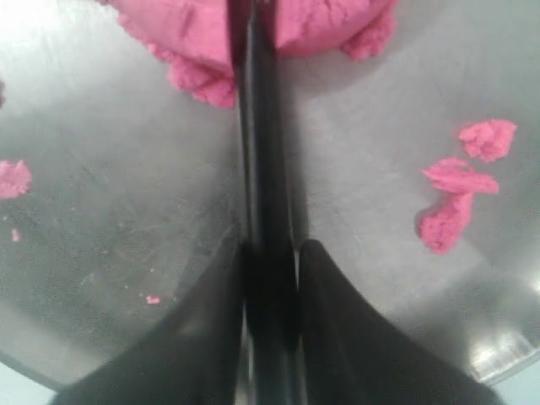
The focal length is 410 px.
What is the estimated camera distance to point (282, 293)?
0.107 m

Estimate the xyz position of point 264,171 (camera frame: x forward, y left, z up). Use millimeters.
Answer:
(104, 1, 3)

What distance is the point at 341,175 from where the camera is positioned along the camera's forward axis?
0.120m

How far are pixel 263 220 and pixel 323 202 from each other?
0.024m

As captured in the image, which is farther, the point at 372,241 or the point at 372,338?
the point at 372,241

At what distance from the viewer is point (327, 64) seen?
0.369ft

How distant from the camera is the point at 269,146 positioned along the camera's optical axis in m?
0.104

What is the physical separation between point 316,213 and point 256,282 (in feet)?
0.092

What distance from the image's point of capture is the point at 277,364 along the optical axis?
0.106 meters

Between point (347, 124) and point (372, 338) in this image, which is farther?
point (347, 124)

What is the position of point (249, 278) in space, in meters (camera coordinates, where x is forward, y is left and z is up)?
(0.108, 0.005, -0.025)

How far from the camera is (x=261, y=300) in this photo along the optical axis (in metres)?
0.106

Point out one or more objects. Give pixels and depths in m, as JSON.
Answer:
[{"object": "knife", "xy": [257, 152], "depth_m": 0.104}]

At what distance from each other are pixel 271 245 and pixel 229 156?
0.093ft

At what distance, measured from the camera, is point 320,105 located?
0.377ft

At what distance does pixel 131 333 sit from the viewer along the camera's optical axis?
0.129 metres
